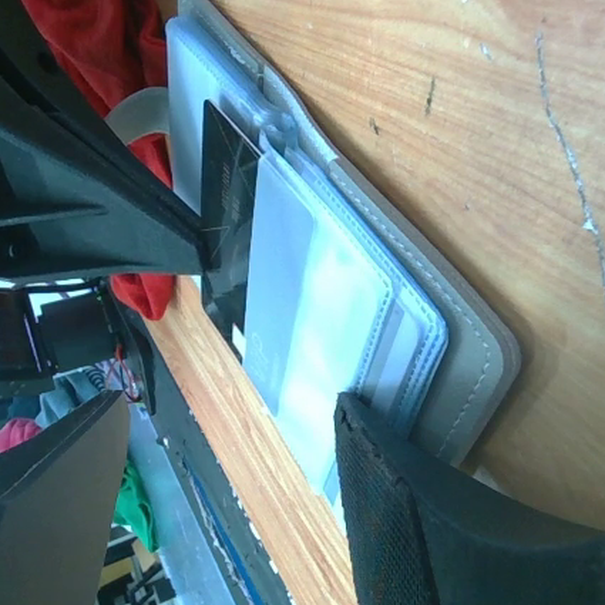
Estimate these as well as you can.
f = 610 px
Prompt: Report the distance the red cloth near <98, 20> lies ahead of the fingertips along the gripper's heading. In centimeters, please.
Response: That'd be 15.3 cm.

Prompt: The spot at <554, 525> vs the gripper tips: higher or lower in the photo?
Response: In the photo, the spot at <554, 525> appears lower than the gripper tips.

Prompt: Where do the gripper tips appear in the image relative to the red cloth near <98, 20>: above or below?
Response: The gripper tips appear below the red cloth near <98, 20> in the image.

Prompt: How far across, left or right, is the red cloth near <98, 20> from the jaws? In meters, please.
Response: Maybe 0.052 m left.

